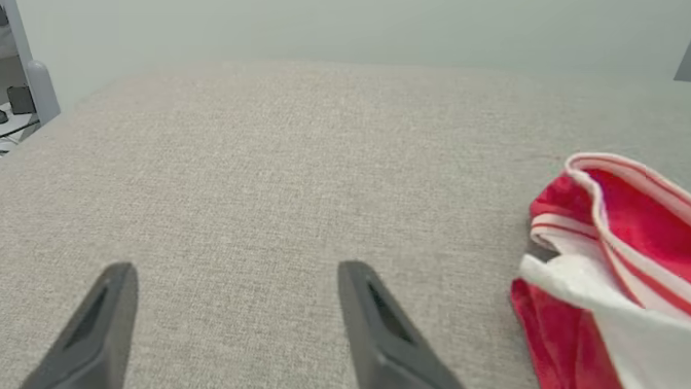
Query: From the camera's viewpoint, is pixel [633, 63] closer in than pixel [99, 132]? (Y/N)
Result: N
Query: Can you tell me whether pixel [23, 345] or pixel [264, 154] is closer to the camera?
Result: pixel [23, 345]
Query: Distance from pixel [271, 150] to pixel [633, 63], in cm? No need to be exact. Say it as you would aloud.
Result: fifty-eight centimetres
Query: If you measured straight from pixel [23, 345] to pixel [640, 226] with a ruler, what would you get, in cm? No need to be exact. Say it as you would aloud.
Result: twenty-five centimetres
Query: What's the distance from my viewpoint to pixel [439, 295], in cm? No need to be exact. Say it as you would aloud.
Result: twenty-two centimetres
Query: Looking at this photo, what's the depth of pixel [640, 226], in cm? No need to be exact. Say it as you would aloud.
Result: twenty-one centimetres
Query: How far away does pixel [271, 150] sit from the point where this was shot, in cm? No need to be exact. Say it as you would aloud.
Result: thirty-two centimetres
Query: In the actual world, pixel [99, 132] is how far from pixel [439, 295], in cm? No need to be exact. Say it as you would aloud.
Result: twenty-seven centimetres
